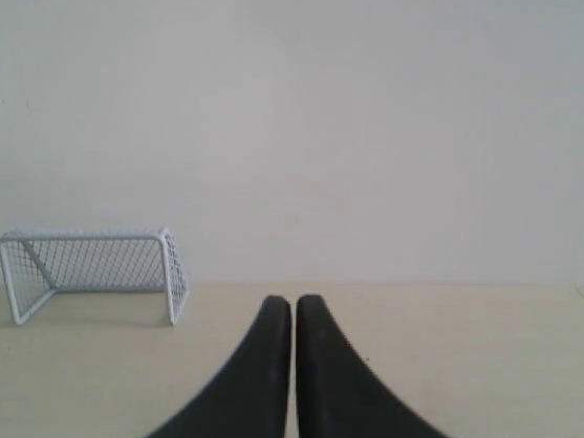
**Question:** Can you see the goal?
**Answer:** Yes.

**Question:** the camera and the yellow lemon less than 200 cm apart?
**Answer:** No yellow lemon in view, so I can't say.

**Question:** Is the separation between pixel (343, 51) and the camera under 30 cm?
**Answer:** No.

